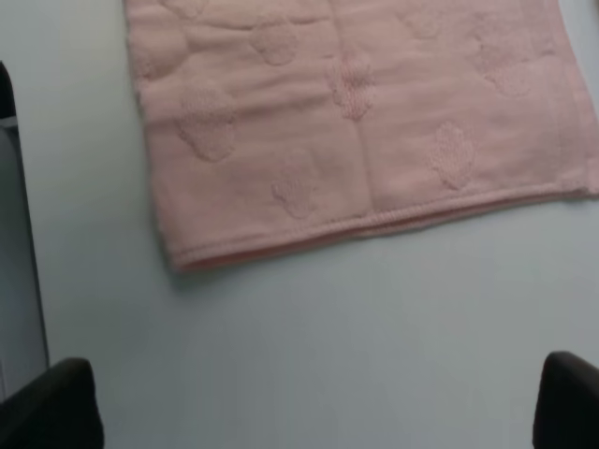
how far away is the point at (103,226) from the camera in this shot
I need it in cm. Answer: 29.4cm
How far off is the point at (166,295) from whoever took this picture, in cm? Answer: 29.0cm
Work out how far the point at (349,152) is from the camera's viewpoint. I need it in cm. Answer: 29.7cm
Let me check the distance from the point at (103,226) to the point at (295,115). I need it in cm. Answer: 11.4cm
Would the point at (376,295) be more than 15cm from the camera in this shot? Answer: Yep
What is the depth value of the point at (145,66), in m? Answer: 0.296m
